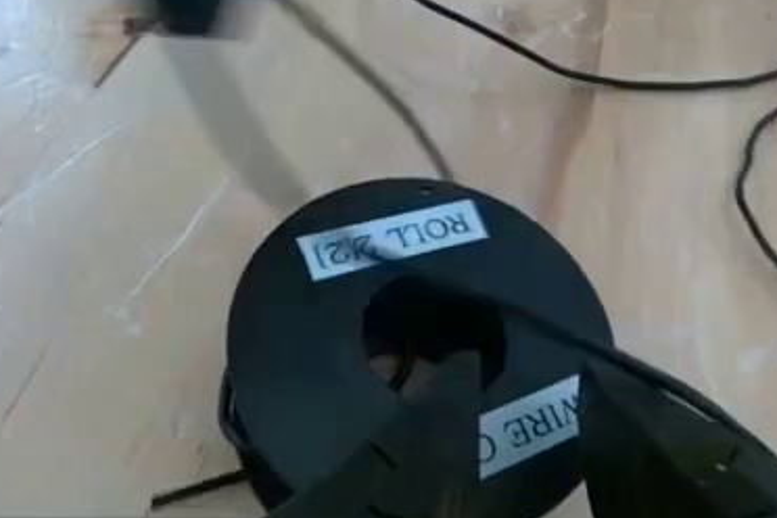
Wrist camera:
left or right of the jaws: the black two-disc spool left
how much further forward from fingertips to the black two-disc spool roughly 1.0 centimetres
